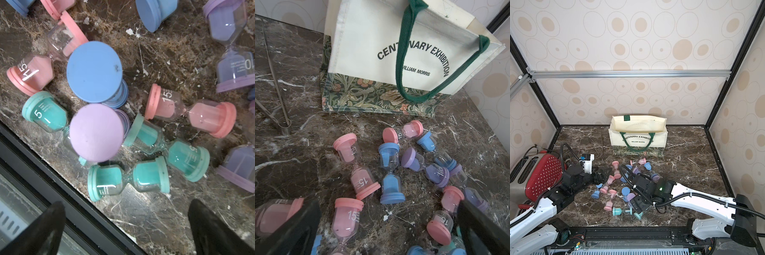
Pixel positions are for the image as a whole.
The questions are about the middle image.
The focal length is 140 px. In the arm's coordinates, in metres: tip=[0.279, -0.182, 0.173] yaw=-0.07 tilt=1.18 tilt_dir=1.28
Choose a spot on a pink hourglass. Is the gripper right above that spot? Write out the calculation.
Pink hourglass: pixel (348, 218)
Where the gripper would land: (343, 225)
Offset right in the picture ≈ 0.004 m
Offset up in the picture ≈ 0.007 m
Picture right, in the arm's axes = (cos(yaw), sin(yaw)) = (cos(-0.07), sin(-0.07)) = (0.998, -0.070)
Picture up, in the arm's axes = (-sin(yaw), cos(yaw)) = (0.070, 0.998)
Move = offset right * picture right + offset up * picture up = 0.004 * (0.998, -0.070) + 0.007 * (0.070, 0.998) = (0.004, 0.007) m
Goal = tip + move = (0.279, -0.182) + (0.004, 0.007) = (0.283, -0.175) m
Length of the move = sqrt(0.004^2 + 0.007^2) = 0.008 m
Lined up (within 0.02 m)? 0.008 < 0.02, so yes
